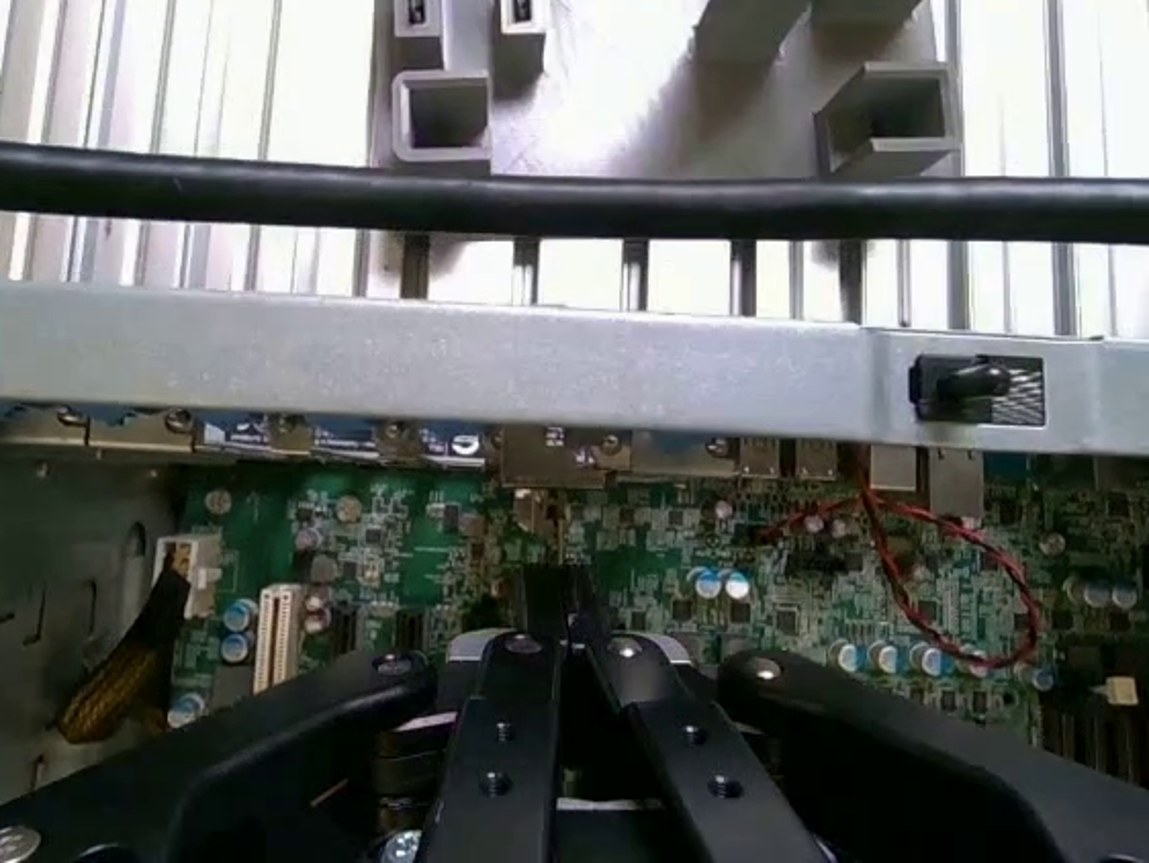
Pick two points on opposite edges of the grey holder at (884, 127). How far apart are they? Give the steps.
Actual span ≈ 4.5 cm
Edge pixels: (814, 126), (949, 114)
Apparent span = √((949 - 814)² + (126 - 114)²) = 136 px
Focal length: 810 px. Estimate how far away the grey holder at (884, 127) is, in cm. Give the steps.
Distance from the camera = focal length · actual span / apparent span = 810 · 4.5 / 136 = 26.8 cm
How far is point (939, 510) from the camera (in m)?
0.232
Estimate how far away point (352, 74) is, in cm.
29.9
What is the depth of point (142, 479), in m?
0.241
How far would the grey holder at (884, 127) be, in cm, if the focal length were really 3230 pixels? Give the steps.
Distance from the camera = focal length · actual span / apparent span = 3230 · 4.5 / 136 = 106.9 cm
